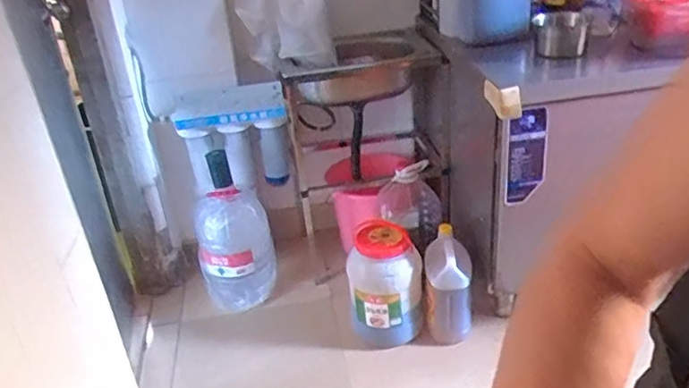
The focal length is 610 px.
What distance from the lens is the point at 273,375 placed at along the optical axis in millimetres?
1693

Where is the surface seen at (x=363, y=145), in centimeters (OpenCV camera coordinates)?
(6.4, -16.3, 204.0)

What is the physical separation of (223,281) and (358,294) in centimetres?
50.2

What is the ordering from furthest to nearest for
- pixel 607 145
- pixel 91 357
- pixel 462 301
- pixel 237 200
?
pixel 237 200 → pixel 462 301 → pixel 607 145 → pixel 91 357

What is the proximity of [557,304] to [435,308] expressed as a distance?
141.5 cm

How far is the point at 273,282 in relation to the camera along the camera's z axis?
2.004 metres

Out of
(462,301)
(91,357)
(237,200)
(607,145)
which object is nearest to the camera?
(91,357)

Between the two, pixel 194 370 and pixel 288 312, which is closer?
pixel 194 370

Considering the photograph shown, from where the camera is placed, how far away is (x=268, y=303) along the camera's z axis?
78.25 inches

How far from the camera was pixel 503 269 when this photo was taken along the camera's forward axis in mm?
1603

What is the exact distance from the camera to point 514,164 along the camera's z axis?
148.4 cm

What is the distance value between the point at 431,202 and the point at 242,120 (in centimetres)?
65.5

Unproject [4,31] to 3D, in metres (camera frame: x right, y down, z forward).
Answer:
(-0.552, -0.263, 0.986)

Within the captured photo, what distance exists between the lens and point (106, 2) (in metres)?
1.592

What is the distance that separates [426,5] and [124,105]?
37.39 inches

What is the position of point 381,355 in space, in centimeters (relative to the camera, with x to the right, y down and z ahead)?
(10.7, 46.4, 174.8)

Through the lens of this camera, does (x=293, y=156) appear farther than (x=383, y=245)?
Yes

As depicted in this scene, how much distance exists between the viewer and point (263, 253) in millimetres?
1960

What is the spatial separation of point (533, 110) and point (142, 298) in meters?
1.300

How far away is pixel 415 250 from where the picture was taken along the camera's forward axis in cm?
169.1

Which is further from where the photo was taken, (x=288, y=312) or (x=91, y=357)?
(x=288, y=312)

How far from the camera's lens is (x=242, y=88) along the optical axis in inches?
78.84

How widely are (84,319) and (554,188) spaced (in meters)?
1.147
